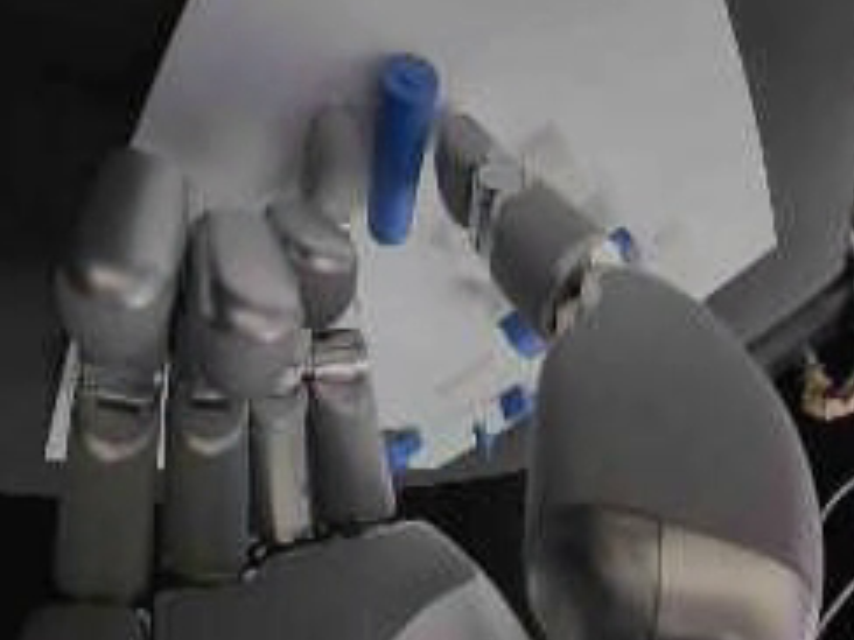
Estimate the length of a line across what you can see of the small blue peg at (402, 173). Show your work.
True size ≈ 5.1 cm
Endpoints: (399, 243), (408, 54)
Size in pixels = √((408 - 399)² + (243 - 54)²) = 189 px
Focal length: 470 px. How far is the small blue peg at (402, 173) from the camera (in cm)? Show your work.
Distance from the camera = focal length · true size / size in pixels = 470 · 5.1 / 189 = 12.7 cm
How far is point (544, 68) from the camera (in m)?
0.128
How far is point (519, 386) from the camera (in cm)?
31.1
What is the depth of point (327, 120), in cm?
12.1
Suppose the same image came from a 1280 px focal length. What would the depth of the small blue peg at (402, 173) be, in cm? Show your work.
Distance from the camera = focal length · true size / size in pixels = 1280 · 5.1 / 189 = 34.5 cm
